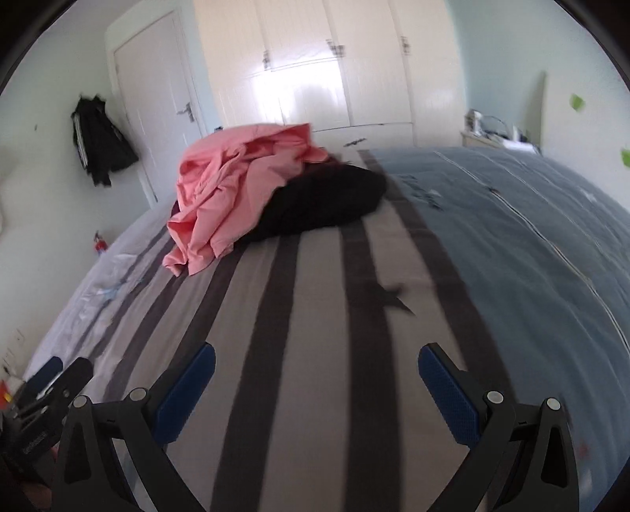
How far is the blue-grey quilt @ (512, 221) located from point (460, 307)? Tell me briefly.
That's roughly 26.7 centimetres.
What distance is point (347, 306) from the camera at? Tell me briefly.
26.9 centimetres, roughly.
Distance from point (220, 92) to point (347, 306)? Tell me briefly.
My estimate is 158.3 centimetres.
